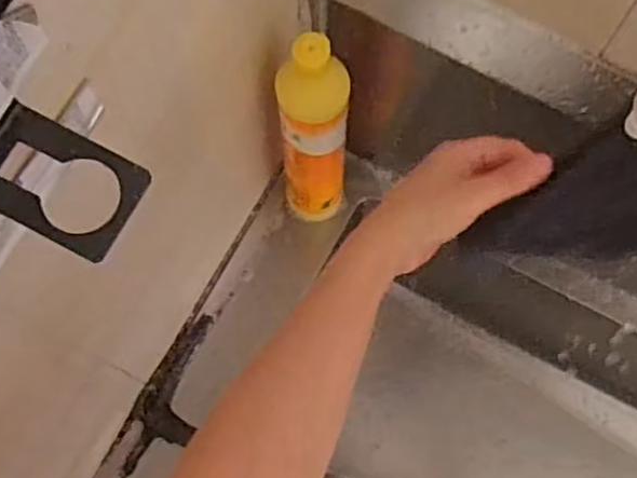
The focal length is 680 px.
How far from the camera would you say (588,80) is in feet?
1.730

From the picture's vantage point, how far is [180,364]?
2.253 ft

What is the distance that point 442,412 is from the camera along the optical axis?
0.877 metres

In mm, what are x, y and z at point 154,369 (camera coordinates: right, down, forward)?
(-161, 133, 668)

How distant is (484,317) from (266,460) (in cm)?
63.4

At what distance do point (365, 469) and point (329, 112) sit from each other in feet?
1.573

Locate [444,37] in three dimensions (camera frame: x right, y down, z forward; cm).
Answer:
(9.8, -14.8, 56.1)

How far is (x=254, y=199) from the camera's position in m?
0.727

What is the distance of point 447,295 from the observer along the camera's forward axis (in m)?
0.934

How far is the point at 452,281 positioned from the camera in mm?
931

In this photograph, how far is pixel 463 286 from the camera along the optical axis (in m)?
0.928

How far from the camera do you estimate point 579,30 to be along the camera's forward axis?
20.04 inches

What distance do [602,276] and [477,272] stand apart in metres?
0.225

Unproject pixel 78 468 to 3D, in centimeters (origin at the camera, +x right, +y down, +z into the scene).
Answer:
(-21.9, 21.2, 60.3)

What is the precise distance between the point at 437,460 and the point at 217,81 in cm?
54.6

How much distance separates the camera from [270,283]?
738mm

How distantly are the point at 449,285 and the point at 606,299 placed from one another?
0.812 ft

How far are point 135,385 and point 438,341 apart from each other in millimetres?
424
